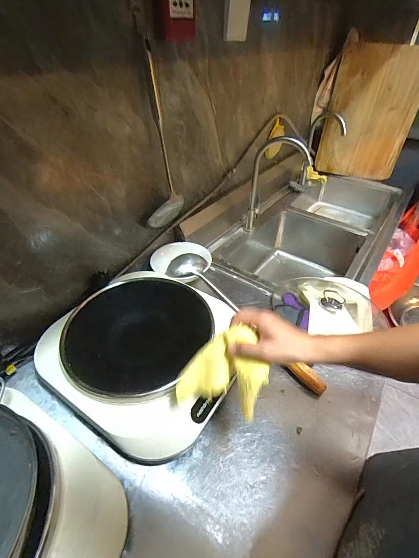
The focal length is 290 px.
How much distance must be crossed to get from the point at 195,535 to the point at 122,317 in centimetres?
35.7

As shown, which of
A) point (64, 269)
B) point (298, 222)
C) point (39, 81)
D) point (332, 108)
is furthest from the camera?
point (332, 108)

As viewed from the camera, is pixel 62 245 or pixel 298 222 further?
pixel 298 222

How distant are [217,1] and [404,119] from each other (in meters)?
0.921

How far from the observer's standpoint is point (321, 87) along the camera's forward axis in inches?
45.07

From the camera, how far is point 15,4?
350 millimetres

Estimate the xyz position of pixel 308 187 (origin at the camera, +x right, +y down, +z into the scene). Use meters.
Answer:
(0.400, -0.369, 1.184)

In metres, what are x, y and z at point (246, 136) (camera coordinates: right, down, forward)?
(0.111, -0.426, 0.877)

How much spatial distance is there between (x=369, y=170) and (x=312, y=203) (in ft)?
0.878

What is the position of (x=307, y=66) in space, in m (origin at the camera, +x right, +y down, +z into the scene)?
(0.351, -0.760, 1.044)

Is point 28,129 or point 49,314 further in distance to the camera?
point 49,314

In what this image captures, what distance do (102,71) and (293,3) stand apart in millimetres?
592

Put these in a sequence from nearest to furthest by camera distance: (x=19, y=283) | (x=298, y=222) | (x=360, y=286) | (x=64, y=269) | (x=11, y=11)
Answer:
1. (x=11, y=11)
2. (x=19, y=283)
3. (x=64, y=269)
4. (x=360, y=286)
5. (x=298, y=222)

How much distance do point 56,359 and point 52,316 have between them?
0.131 m

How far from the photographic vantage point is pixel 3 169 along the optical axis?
1.361ft

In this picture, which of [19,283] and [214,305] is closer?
[19,283]

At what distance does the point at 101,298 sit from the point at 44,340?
0.120 metres

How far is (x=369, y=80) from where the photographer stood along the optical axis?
1.088 metres

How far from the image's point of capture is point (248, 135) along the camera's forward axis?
88.0 cm

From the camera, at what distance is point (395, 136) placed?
47.23 inches

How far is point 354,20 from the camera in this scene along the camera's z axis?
89.0 centimetres

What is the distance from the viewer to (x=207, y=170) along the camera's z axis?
2.613ft

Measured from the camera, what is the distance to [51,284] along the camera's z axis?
0.547 m
